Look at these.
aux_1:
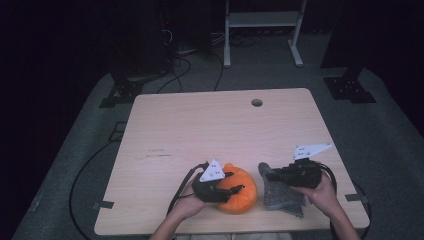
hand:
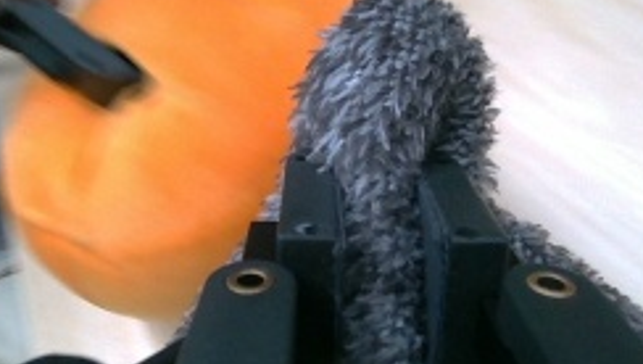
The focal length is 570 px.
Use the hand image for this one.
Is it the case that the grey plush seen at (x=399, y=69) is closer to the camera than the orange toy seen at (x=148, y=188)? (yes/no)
Yes.
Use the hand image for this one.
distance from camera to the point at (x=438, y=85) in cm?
Looks like 9.5 cm.
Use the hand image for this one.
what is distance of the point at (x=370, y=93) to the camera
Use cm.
About 9.1 cm.
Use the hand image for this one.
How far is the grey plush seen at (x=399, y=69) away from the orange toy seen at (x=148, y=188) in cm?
Just about 8.1 cm.
